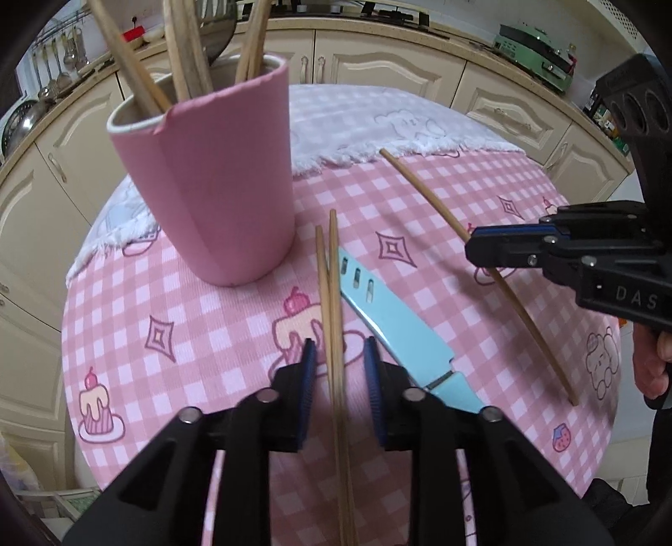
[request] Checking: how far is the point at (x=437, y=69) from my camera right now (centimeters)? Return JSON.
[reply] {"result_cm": 48.2}
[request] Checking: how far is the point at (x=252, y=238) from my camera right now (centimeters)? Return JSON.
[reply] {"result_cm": 12.1}
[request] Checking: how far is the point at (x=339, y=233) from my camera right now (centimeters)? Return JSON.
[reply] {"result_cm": 17.1}
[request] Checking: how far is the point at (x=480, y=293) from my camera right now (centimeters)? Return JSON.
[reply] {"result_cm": 15.9}
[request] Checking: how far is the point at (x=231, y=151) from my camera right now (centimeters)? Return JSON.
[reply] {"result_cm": 7.5}
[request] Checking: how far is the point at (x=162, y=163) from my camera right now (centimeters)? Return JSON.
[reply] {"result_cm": 6.5}
